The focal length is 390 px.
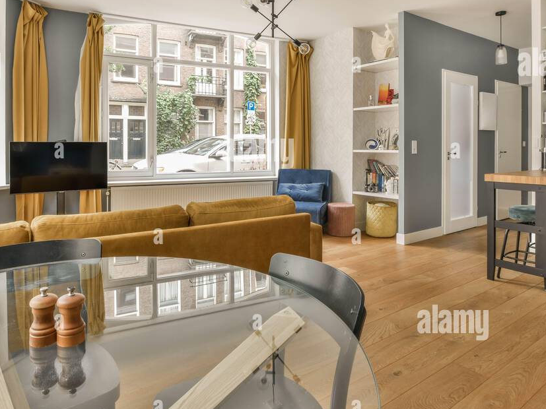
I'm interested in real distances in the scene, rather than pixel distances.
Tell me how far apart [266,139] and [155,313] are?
5013 mm

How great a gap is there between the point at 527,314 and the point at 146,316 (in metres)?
2.64

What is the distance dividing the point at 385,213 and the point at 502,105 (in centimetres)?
268

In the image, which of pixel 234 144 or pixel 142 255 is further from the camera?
pixel 234 144

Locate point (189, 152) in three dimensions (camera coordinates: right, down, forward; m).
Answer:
(-1.20, -0.75, 5.49)

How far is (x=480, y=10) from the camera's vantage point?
4525mm

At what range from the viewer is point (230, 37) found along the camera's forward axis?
5.58 meters

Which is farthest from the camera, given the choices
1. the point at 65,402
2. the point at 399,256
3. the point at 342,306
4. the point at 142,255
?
the point at 399,256

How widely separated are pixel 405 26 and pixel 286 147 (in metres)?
2.26

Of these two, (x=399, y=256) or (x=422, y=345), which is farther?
(x=399, y=256)

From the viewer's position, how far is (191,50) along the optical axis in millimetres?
5327

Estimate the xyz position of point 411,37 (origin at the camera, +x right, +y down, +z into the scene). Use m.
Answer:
(1.65, -2.01, 4.65)

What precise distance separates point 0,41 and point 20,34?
0.22 m

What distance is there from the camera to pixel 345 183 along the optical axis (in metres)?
5.54

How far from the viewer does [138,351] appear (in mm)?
969

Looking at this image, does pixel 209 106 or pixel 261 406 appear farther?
pixel 209 106

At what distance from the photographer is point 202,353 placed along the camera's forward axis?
37.5 inches

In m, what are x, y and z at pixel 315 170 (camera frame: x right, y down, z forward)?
(0.60, -0.50, 5.68)

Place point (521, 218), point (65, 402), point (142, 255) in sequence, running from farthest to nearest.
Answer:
point (521, 218) → point (142, 255) → point (65, 402)

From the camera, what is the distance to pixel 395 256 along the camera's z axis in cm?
425

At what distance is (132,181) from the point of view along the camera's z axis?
4953mm

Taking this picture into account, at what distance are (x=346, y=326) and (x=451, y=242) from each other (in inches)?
171

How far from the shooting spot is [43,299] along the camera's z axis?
0.95m
